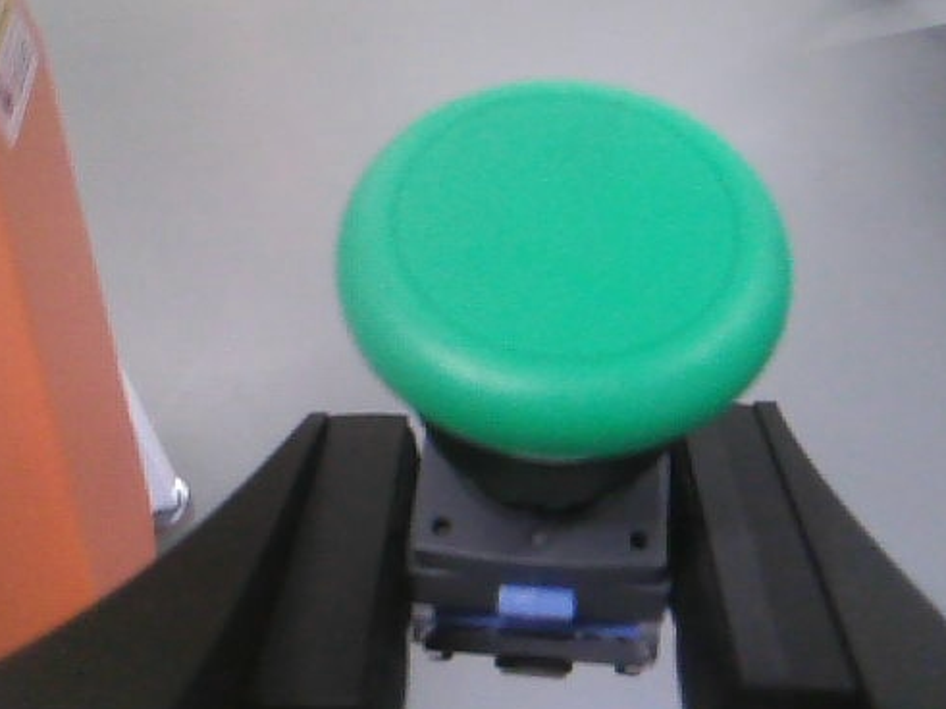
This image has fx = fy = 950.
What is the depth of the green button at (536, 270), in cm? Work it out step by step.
Actual span ≈ 3.9 cm
Opposite edges: (340, 270), (788, 270)
Span in the image = 788 - 340 = 448 px
Depth = focal length * actual span / span in the image = 950 * 3.9 / 448 = 8.3 cm
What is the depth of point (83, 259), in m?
0.621
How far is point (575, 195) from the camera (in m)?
0.084
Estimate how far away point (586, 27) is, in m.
1.853
